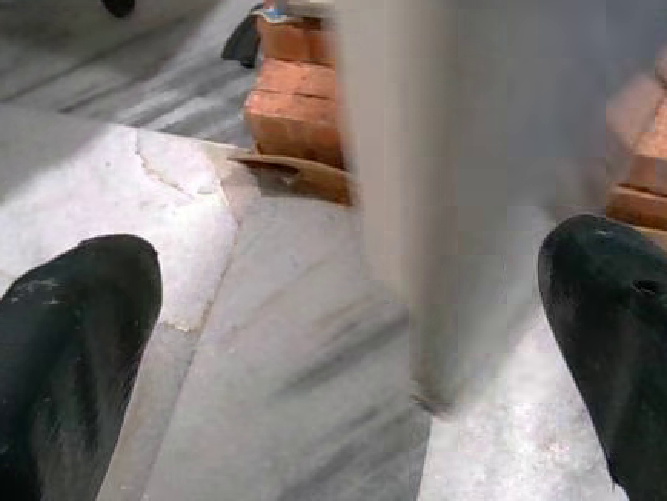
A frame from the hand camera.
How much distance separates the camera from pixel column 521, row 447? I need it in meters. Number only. 0.713
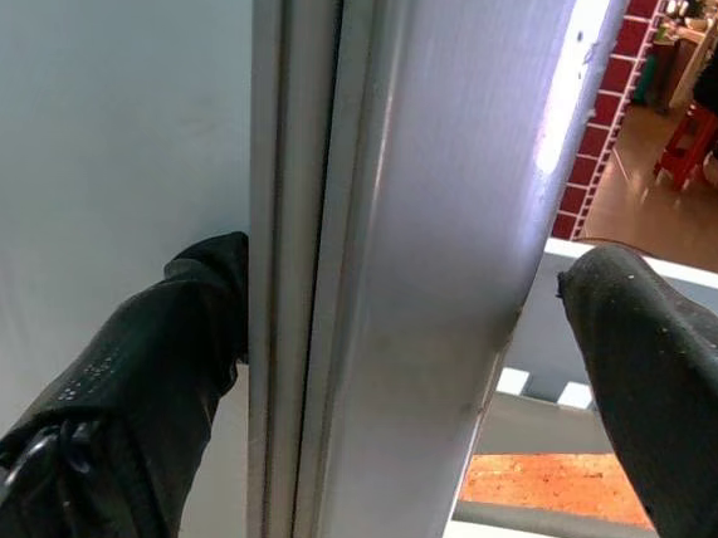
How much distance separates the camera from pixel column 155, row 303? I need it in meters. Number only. 0.074
